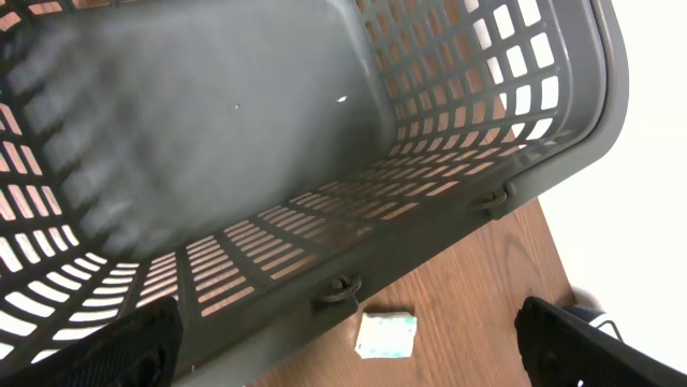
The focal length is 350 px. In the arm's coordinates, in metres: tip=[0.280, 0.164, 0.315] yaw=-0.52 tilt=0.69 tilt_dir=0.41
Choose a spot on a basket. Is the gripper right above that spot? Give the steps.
Basket: at (261, 146)
Going straight down, the gripper lands at: (215, 244)
Gap right in the image ≈ 0.044 m
Gap up in the image ≈ 0.109 m
Image right, in the arm's axes = (cos(yaw), sin(yaw)) = (cos(-0.52), sin(-0.52)) = (0.868, -0.497)
Image up, in the arm's axes = (-sin(yaw), cos(yaw)) = (0.497, 0.868)
Move = gap right * image right + gap up * image up = 0.044 * (0.868, -0.497) + 0.109 * (0.497, 0.868) = (0.092, 0.073) m
Goal = tip + move = (0.280, 0.164) + (0.092, 0.073) = (0.372, 0.237) m
Length of the move = sqrt(0.092^2 + 0.073^2) = 0.117 m
Lined up (within 0.02 m)? 0.117 >= 0.02, so no
